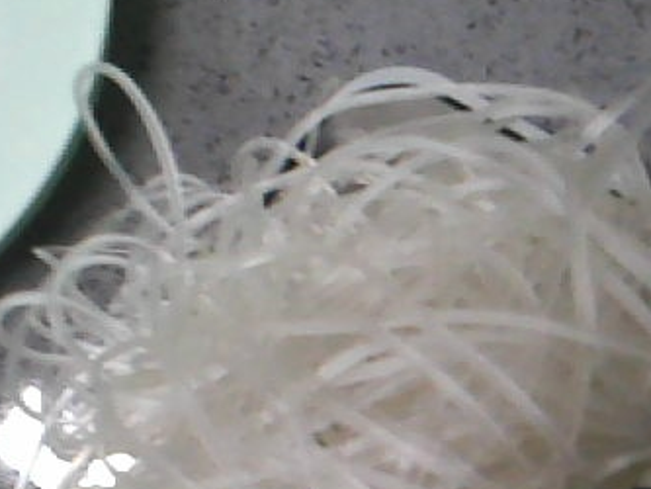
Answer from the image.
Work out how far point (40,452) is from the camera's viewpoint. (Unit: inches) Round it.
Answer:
9 inches
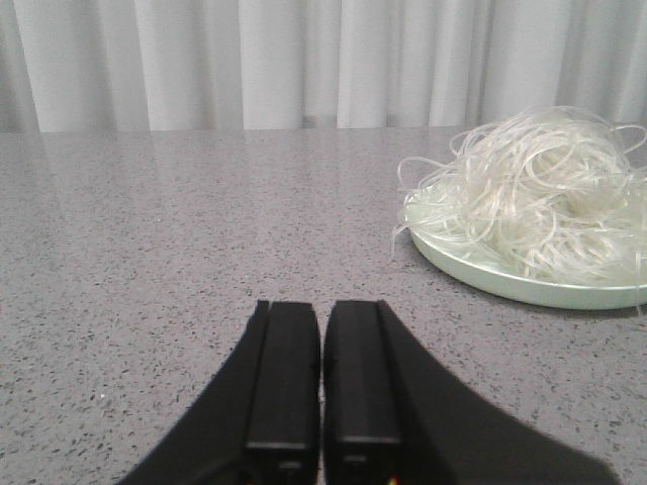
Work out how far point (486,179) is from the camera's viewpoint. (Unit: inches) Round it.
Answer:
12 inches
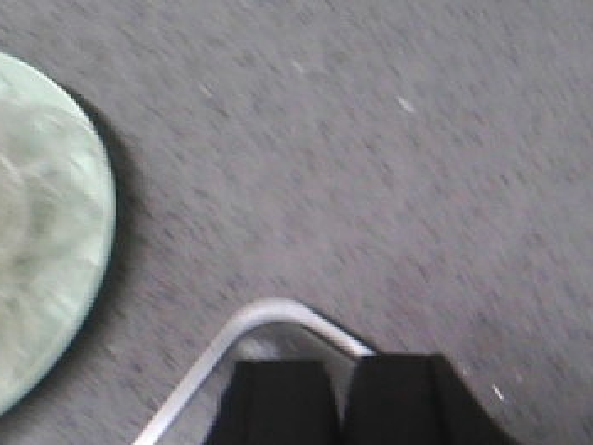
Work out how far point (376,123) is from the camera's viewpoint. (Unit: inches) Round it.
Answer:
14 inches
